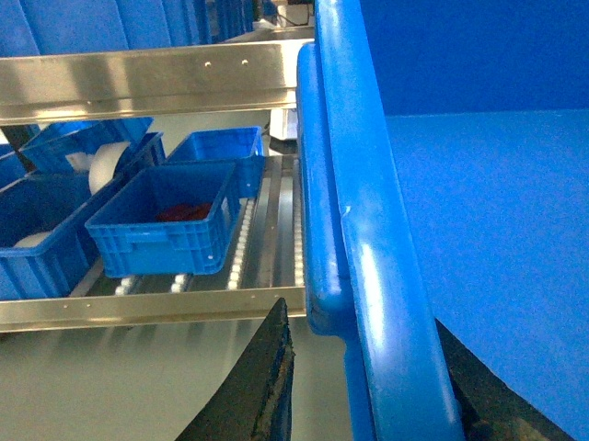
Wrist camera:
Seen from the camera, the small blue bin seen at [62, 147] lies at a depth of 124.6 centimetres.
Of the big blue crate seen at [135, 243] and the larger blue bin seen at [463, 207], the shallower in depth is the larger blue bin.
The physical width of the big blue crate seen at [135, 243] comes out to 41.3 centimetres.
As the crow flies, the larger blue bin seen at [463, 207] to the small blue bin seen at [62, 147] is 136.7 centimetres.
